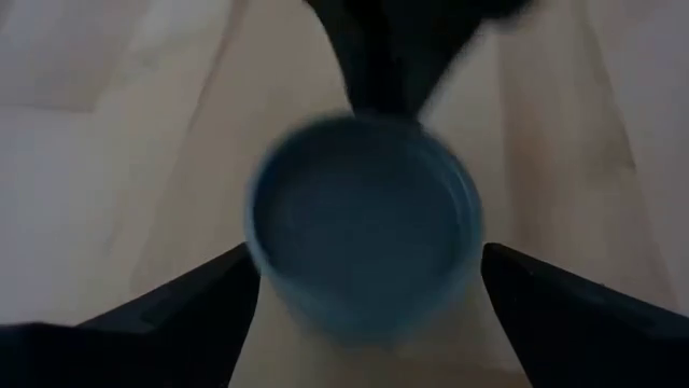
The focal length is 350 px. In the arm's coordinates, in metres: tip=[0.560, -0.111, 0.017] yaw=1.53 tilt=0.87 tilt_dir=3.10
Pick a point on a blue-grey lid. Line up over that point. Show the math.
Blue-grey lid: at (366, 225)
Where the gripper would land: (379, 258)
Offset right in the picture ≈ -0.004 m
Offset up in the picture ≈ 0.005 m
Picture right, in the arm's axes = (cos(yaw), sin(yaw)) = (cos(1.53), sin(1.53)) = (0.041, 0.999)
Picture up, in the arm's axes = (-sin(yaw), cos(yaw)) = (-0.999, 0.041)
Move = offset right · picture right + offset up · picture up = -0.004 · (0.041, 0.999) + 0.005 · (-0.999, 0.041) = (-0.005, -0.004) m
Goal = tip + move = (0.560, -0.111) + (-0.005, -0.004) = (0.555, -0.115) m
Distance to move = √((-0.005)² + (-0.004)²) = 0.006 m
Already lined up (within 0.02 m)? 0.006 < 0.02, so yes
